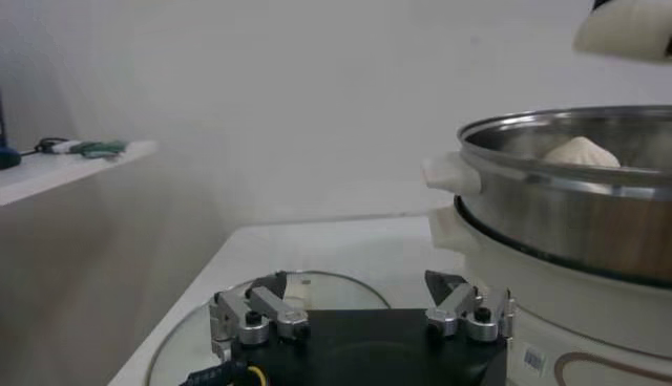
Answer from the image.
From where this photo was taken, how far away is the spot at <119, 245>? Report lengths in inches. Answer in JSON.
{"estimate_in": 30.4}
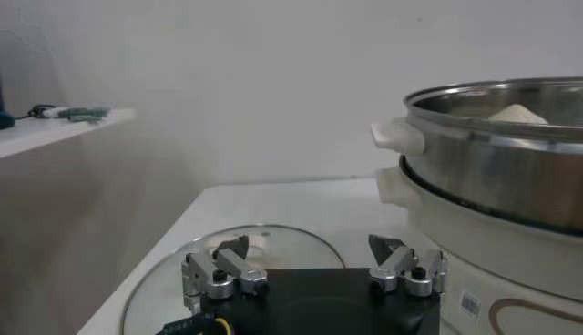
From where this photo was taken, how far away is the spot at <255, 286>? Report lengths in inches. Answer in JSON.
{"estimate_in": 6.3}
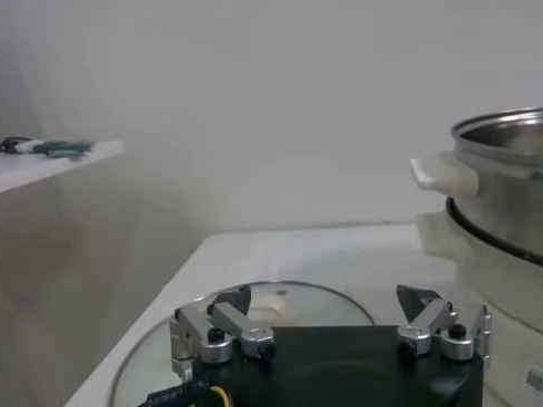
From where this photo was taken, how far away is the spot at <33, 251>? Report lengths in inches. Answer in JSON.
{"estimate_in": 32.9}
